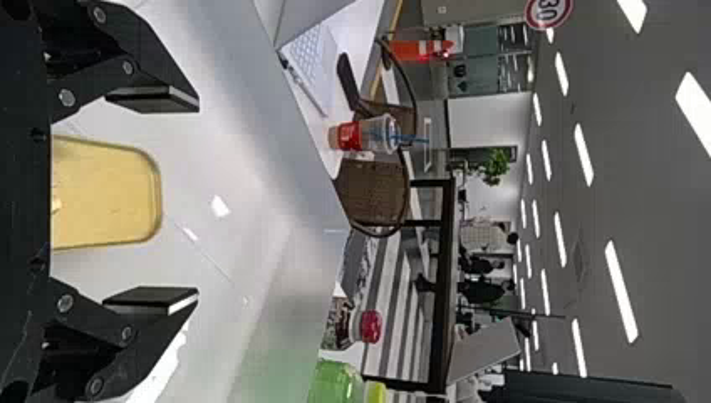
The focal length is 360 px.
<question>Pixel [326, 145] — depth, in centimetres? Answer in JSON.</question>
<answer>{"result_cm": 90.9}</answer>
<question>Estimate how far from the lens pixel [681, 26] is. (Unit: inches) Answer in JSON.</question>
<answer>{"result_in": 123.6}</answer>
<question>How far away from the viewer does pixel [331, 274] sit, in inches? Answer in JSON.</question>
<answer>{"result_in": 17.8}</answer>
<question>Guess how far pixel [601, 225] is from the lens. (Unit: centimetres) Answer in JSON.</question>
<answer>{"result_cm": 523.2}</answer>
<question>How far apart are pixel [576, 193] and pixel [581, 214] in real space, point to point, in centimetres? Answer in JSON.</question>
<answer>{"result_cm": 44.9}</answer>
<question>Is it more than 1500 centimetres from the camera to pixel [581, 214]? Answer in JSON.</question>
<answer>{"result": false}</answer>
